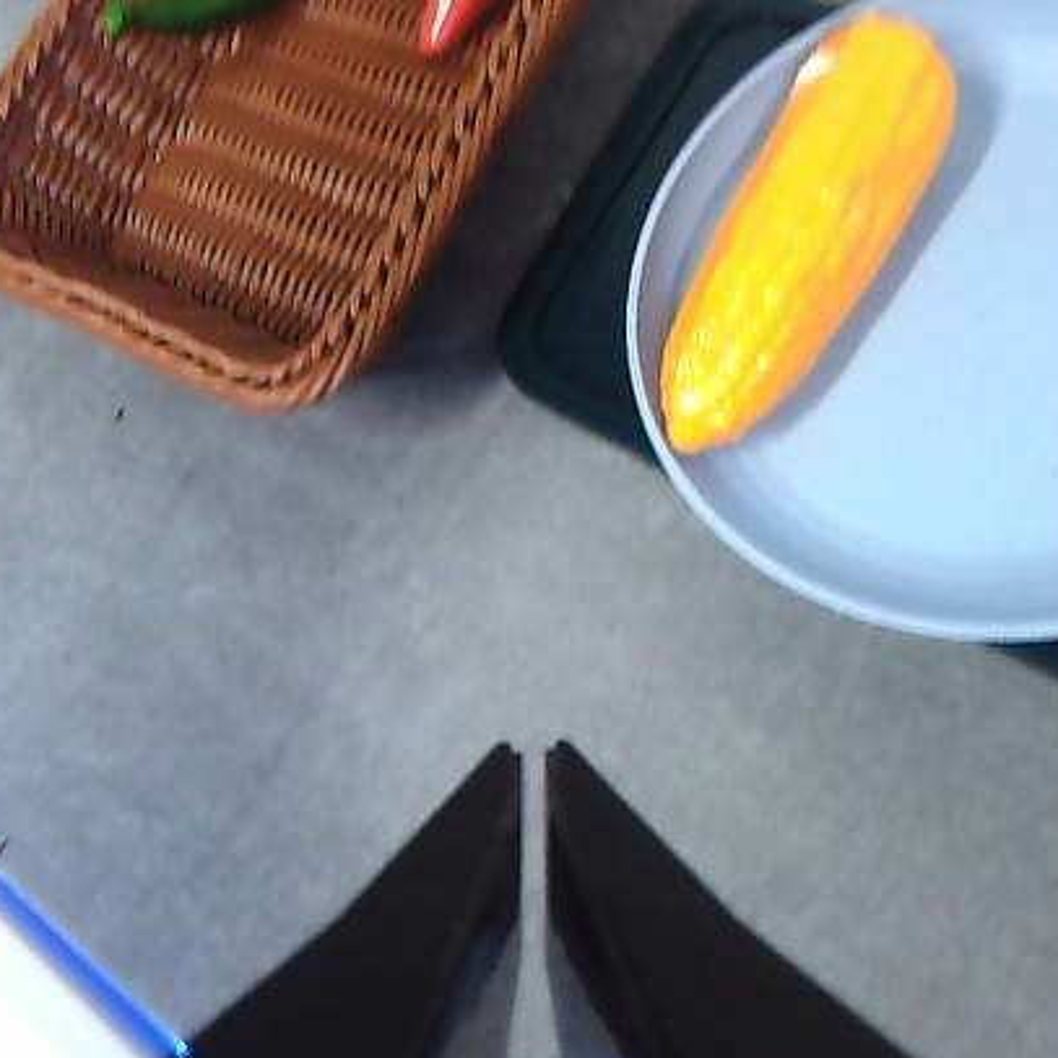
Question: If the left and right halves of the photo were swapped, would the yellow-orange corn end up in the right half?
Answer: no

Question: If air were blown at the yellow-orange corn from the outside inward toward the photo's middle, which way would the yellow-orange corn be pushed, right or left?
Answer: left

